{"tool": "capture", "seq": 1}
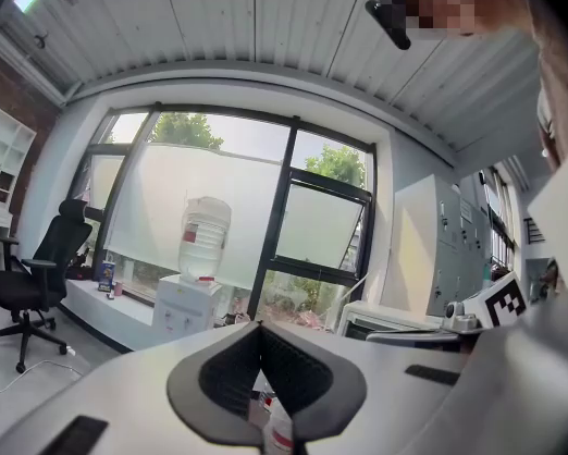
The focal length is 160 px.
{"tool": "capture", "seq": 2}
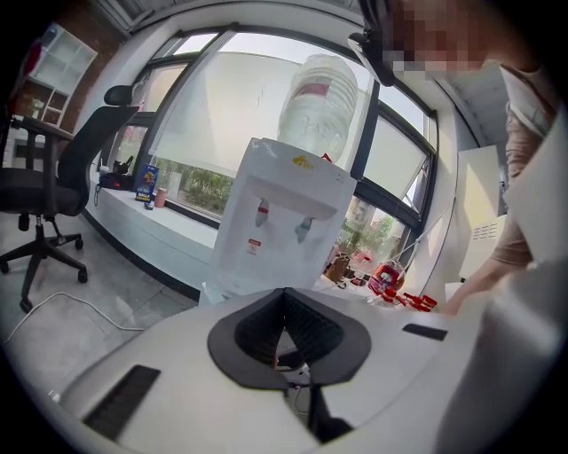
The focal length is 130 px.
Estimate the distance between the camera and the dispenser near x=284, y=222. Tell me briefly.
Close to 0.34 metres.
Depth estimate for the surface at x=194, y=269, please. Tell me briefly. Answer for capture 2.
0.63 metres or so.
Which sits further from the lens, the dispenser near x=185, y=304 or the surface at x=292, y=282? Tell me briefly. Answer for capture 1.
the surface at x=292, y=282
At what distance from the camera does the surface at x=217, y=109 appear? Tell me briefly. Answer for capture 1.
The camera is 1.56 metres from the surface at x=217, y=109.
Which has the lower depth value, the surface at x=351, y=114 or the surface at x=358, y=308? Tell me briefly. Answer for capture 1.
The surface at x=358, y=308, I think.
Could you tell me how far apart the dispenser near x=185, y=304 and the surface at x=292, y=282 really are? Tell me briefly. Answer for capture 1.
1.00 metres
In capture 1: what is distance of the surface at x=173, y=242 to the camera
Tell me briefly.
1.28 metres, roughly.
